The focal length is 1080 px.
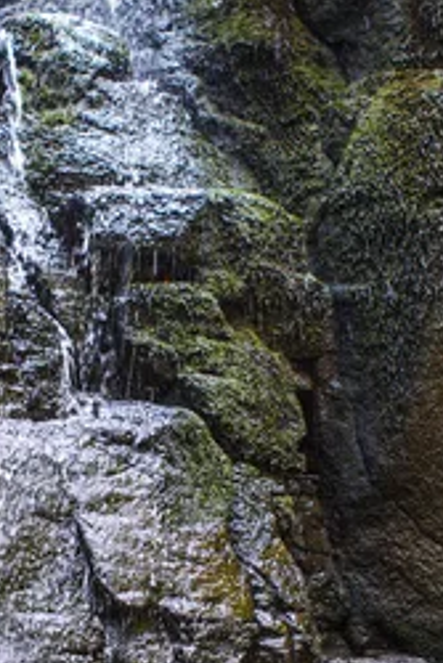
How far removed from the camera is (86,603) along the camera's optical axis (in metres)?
5.23

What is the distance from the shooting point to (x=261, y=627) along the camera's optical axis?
555cm

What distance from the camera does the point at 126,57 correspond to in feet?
27.7

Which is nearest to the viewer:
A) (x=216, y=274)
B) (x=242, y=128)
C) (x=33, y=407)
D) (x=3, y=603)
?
(x=3, y=603)

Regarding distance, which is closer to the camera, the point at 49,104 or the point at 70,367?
the point at 70,367

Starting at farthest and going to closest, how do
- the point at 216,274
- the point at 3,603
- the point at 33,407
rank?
the point at 216,274 > the point at 33,407 > the point at 3,603

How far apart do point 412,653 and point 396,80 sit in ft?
13.3

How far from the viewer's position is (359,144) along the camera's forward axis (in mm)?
7931

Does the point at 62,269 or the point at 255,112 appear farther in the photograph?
the point at 255,112

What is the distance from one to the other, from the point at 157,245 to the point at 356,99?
2.20 metres

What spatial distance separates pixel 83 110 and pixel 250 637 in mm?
4088

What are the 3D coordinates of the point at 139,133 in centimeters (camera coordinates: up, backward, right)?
(141, -783, -60)

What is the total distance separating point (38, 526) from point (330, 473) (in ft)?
8.19

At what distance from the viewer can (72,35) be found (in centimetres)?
824

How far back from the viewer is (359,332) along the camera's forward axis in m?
7.50

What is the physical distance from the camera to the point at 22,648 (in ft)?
16.2

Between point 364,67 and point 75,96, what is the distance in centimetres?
218

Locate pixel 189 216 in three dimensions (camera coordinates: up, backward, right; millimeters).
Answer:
(747, -7138, -217)

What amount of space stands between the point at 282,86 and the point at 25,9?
281cm

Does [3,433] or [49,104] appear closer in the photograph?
[3,433]

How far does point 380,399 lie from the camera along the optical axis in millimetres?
7293

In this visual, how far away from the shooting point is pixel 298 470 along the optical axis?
685 centimetres

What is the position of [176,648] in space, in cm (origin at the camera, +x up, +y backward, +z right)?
(-157, -523, -22)
